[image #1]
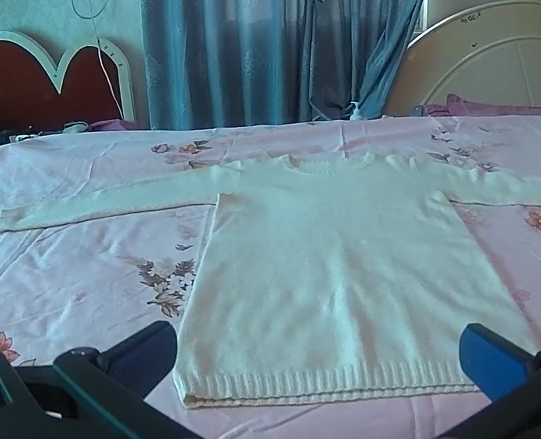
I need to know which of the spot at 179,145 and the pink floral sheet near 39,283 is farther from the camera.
the spot at 179,145
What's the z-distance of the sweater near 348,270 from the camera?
0.519 meters
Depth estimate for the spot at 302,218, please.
0.636 meters
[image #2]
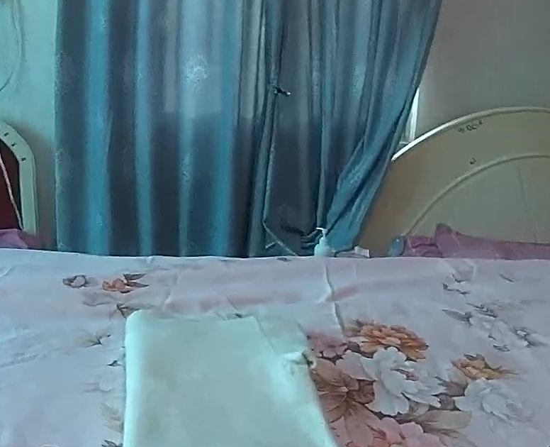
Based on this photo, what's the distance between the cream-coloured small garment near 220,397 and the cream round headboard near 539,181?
2.144 meters
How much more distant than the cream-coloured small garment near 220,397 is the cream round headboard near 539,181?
1.711 meters
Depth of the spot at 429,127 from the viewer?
2.082 meters
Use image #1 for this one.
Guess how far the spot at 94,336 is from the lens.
0.444 meters
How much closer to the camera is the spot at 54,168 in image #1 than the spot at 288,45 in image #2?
1.061 meters
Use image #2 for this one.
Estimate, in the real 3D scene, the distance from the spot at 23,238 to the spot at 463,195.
1.779 meters
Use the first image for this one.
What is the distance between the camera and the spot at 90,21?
1.915 meters
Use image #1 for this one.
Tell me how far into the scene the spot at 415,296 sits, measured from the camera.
0.464 meters
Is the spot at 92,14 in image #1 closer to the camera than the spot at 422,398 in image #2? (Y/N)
N
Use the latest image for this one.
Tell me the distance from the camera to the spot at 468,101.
2.073 meters
